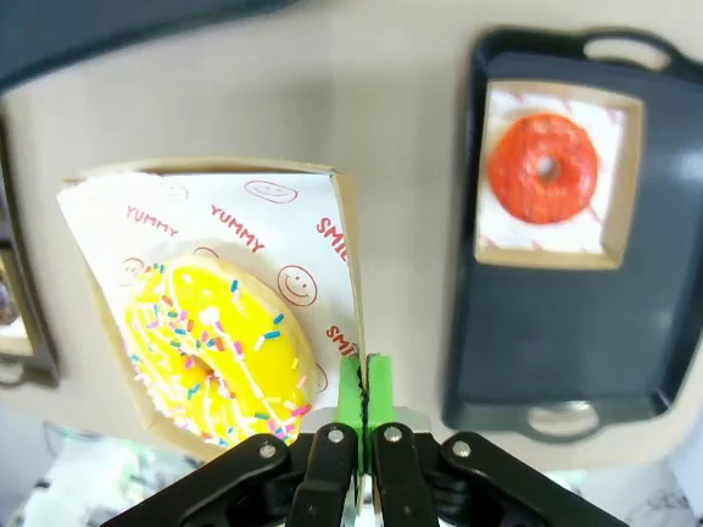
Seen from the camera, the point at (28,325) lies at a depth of 44.6 cm.
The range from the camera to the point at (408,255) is 38.8 cm.
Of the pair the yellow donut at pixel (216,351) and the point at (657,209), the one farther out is the point at (657,209).
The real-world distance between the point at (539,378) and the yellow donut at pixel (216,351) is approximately 37.8 cm.
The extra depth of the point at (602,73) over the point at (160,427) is 12.5 cm.
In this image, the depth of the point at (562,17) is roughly 29.4 cm.
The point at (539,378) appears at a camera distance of 42.0 cm.
